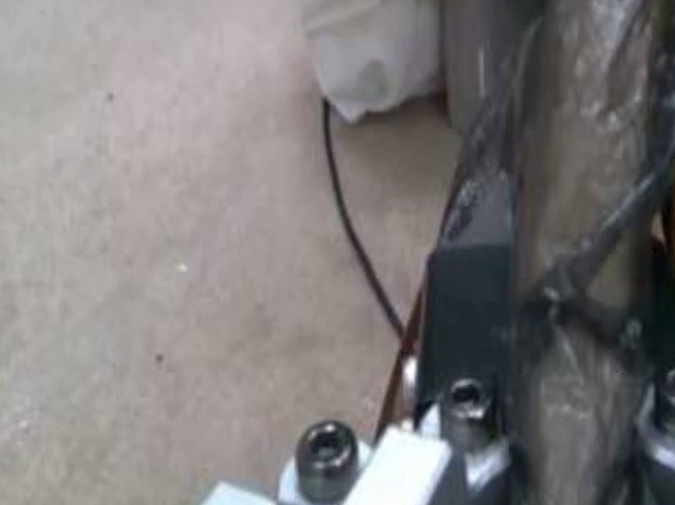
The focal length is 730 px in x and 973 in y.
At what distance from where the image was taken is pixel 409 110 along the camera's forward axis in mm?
780

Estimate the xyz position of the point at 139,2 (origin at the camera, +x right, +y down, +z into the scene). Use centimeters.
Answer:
(-25.0, -24.4, 99.0)

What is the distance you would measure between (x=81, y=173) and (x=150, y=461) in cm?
30.6

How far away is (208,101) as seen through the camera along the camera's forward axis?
83.2 cm

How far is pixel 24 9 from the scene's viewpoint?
1.002 meters

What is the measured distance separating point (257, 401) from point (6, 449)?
6.90 inches

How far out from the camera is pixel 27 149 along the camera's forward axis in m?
0.807

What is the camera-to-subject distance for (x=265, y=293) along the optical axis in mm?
644

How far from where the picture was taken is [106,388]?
598 mm

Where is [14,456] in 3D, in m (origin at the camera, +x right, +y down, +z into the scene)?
(-0.223, 0.107, 0.569)

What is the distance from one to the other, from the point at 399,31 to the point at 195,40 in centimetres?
32.6

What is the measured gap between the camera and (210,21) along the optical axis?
941 mm

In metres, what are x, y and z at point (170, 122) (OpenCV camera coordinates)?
(-0.172, -0.105, 0.814)

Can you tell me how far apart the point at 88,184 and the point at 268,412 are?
305 mm

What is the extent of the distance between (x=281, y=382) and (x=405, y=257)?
0.461ft

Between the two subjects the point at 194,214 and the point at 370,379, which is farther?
the point at 194,214

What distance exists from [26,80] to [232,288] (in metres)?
0.393

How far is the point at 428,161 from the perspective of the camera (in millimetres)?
726

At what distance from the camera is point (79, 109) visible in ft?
2.777
